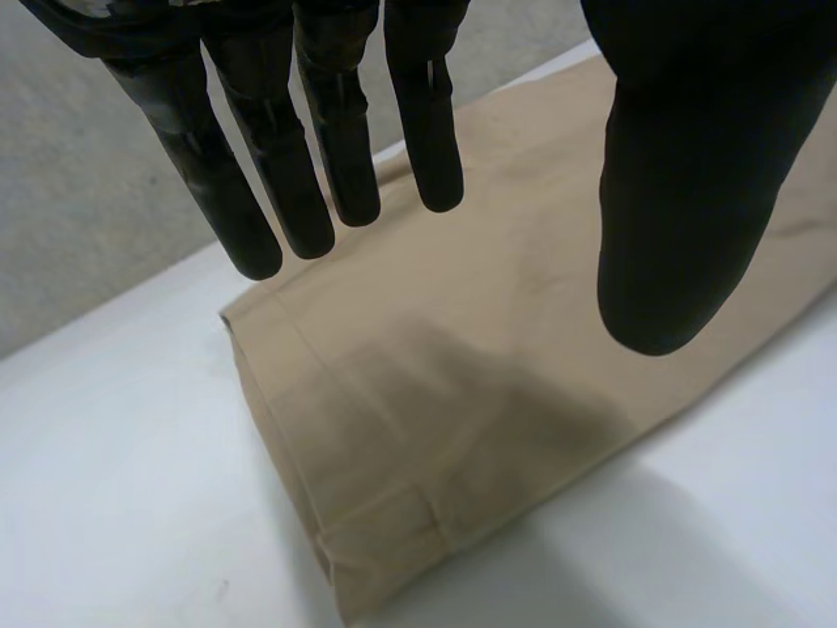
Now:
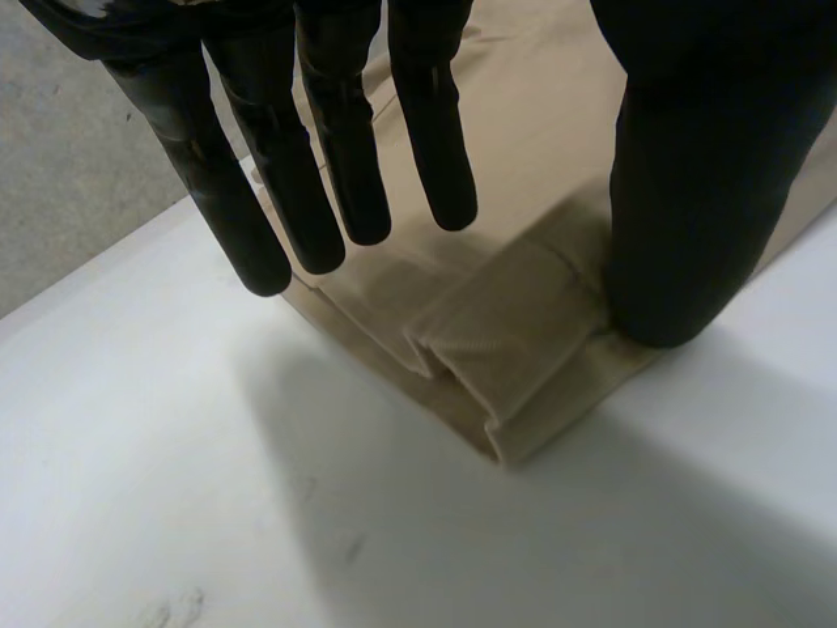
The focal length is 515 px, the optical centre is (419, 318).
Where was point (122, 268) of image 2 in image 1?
[129, 318]
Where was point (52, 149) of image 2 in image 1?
[82, 206]
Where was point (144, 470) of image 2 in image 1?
[121, 520]
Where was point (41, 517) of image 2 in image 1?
[25, 555]
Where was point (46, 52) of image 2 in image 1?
[88, 125]
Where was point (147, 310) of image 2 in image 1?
[145, 364]
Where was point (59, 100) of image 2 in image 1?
[94, 165]
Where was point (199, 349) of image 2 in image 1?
[185, 410]
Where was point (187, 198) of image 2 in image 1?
[195, 253]
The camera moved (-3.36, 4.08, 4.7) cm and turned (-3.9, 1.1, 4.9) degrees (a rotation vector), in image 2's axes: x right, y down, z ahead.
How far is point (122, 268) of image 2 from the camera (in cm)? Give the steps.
In image 1: (129, 318)
Lens distortion: small
Without the rotation = (129, 318) rotated by (3.9, -1.1, -4.9) degrees = (115, 308)
Parallax in y = 308 - 268 = 40 px
Pixels from centre = 308 - 318 = -10 px
Depth = (focal length * move down - pixels from centre * move ahead) / parallax = (515 * 4.08 - (-10) * 4.7) / 40 = (2101.2 - (-47)) / 40 = 2148.2 / 40 = 53.7 cm
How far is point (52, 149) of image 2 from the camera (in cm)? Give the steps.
In image 1: (82, 206)
Lens distortion: small
Without the rotation = (82, 206) rotated by (3.9, -1.1, -4.9) degrees = (52, 198)
Parallax in y = 198 - 149 = 49 px
Pixels from centre = 198 - 318 = -120 px
Depth = (focal length * move down - pixels from centre * move ahead) / parallax = (515 * 4.08 - (-120) * 4.7) / 49 = (2101.2 - (-564)) / 49 = 2665.2 / 49 = 54.4 cm
